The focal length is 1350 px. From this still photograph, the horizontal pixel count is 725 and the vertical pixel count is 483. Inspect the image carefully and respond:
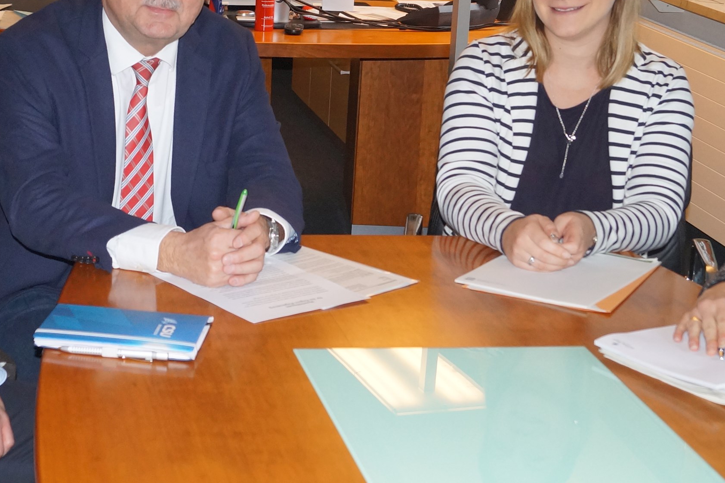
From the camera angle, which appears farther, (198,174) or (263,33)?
(263,33)

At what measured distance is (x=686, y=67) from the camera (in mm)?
5094

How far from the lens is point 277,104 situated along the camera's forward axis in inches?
286

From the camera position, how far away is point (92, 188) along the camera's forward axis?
2.44 metres

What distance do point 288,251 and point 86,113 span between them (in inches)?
18.5

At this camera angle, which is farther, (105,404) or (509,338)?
(509,338)

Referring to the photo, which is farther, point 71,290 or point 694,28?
point 694,28

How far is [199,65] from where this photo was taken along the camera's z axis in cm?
256

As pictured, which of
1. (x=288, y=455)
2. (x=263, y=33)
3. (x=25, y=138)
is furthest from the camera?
(x=263, y=33)

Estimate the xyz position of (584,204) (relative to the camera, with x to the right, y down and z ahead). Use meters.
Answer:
(0.42, -0.07, 2.66)

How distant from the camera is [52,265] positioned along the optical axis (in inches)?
94.0

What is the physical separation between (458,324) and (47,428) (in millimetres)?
698

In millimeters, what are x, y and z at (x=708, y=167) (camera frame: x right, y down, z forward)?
(1197, -259, 4938)

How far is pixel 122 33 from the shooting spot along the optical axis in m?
2.49

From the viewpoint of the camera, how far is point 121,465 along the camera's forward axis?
1.47 meters

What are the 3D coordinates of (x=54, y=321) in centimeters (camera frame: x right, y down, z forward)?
(-42, 11, 183)

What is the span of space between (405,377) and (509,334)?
26 centimetres

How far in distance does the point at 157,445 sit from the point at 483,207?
110 cm

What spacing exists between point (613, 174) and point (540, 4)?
35 centimetres

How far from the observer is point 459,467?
1533mm

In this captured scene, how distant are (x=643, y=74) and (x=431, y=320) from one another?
2.91 feet

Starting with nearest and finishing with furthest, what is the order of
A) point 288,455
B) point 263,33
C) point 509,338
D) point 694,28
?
point 288,455, point 509,338, point 263,33, point 694,28

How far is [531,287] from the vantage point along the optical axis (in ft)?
7.19
